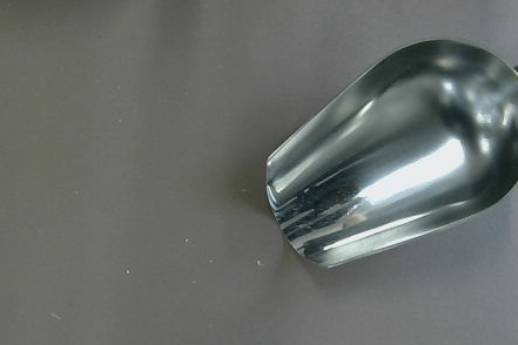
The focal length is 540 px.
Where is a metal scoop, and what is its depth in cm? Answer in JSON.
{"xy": [412, 151], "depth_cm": 29.2}
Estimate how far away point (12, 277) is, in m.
0.313
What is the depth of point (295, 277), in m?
0.311
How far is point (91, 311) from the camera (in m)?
0.310
